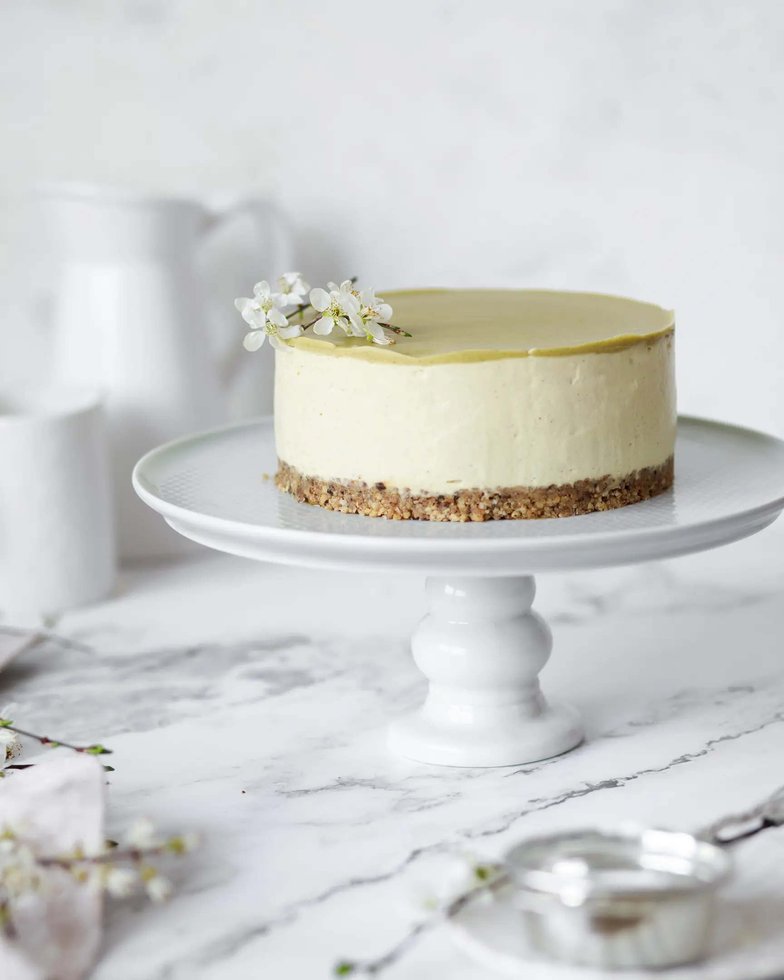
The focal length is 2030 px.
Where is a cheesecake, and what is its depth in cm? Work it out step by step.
Location: (483, 409)
Opposite edges: (274, 427), (674, 392)
Size in pixels = √((674 − 274)² + (427 − 392)²) = 402 px
Real size ≈ 17.2 cm
Distance = focal length × real size ÷ size in pixels = 2030 × 17.2 ÷ 402 = 86.9 cm
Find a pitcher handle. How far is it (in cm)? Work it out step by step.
Location: (267, 236)
Opposite edges: (231, 379), (257, 199)
Size in pixels = √((257 − 231)² + (379 − 199)²) = 182 px
Real size ≈ 11.2 cm
Distance = focal length × real size ÷ size in pixels = 2030 × 11.2 ÷ 182 = 124.9 cm
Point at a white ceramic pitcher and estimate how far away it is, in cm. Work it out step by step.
Location: (141, 326)
Opposite edges: (138, 197), (147, 556)
Size in pixels = √((147 − 138)² + (556 − 197)²) = 359 px
Real size ≈ 21.5 cm
Distance = focal length × real size ÷ size in pixels = 2030 × 21.5 ÷ 359 = 121.6 cm
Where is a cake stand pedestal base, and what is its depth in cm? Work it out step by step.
Location: (483, 679)
Opposite edges: (477, 579), (489, 763)
Size in pixels = √((489 − 477)² + (763 − 579)²) = 184 px
Real size ≈ 8.3 cm
Distance = focal length × real size ÷ size in pixels = 2030 × 8.3 ÷ 184 = 91.6 cm
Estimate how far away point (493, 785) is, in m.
0.892
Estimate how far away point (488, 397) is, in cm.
85.1
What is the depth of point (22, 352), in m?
1.313
